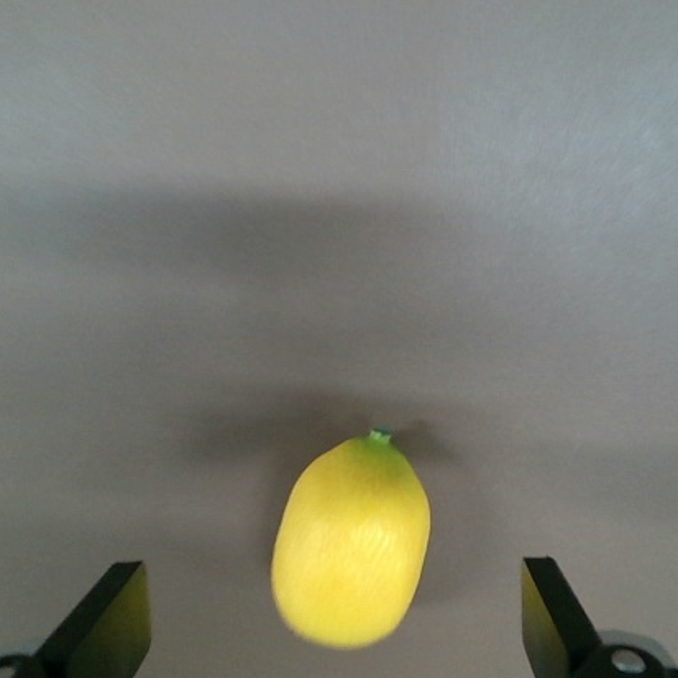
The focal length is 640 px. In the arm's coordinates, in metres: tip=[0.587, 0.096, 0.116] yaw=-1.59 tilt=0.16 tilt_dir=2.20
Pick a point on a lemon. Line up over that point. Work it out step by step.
Lemon: at (353, 527)
Where the gripper would land: (384, 417)
Gap right in the picture ≈ -0.006 m
Gap up in the picture ≈ -0.025 m
Picture right, in the arm's axes = (cos(yaw), sin(yaw)) = (cos(-1.59), sin(-1.59)) = (-0.019, -1.000)
Picture up, in the arm's axes = (-sin(yaw), cos(yaw)) = (1.000, -0.019)
Move = gap right × picture right + gap up × picture up = -0.006 × (-0.019, -1.000) + (-0.025) × (1.000, -0.019) = (-0.025, 0.006) m
Target = tip + move = (0.587, 0.096) + (-0.025, 0.006) = (0.562, 0.102) m
Length of the move = √((-0.025)² + 0.006²) = 0.026 m
Already lined up (within 0.02 m)? 0.026 ≥ 0.02, so no
